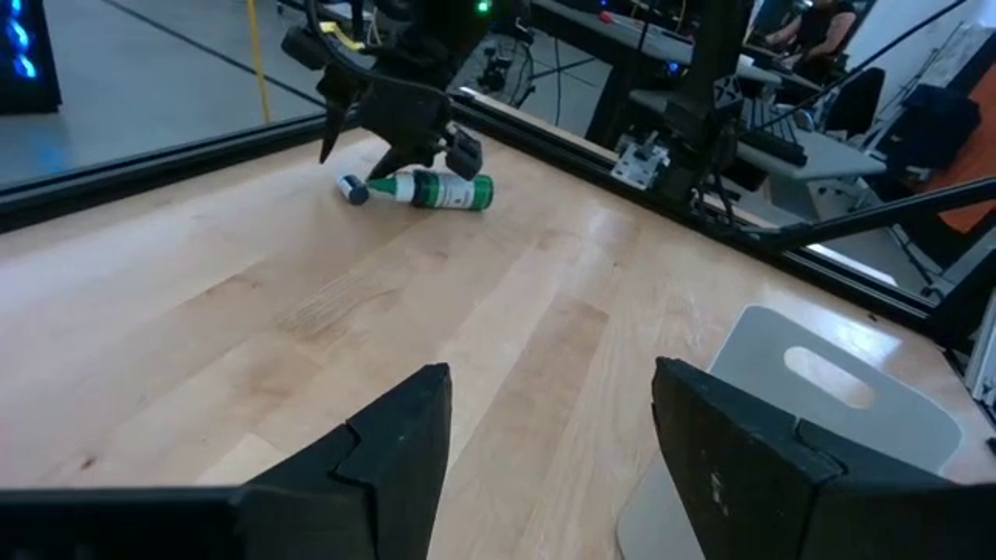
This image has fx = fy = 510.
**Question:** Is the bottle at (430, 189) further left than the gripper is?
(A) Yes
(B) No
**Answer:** A

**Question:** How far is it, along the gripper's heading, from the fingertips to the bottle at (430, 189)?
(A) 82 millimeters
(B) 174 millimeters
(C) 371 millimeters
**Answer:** C

